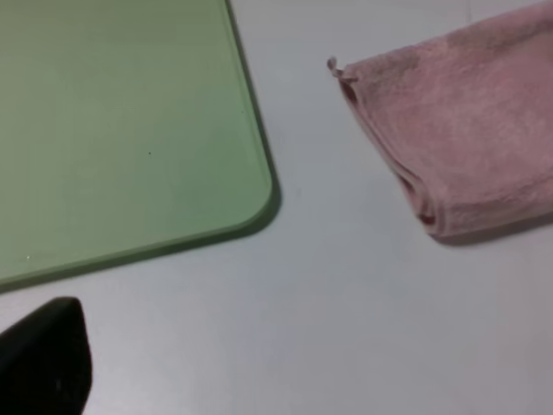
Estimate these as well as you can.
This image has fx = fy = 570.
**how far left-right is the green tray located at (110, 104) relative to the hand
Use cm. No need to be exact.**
Estimate: 16 cm left.

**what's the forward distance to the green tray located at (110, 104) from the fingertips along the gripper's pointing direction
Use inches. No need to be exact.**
Estimated 14 in.

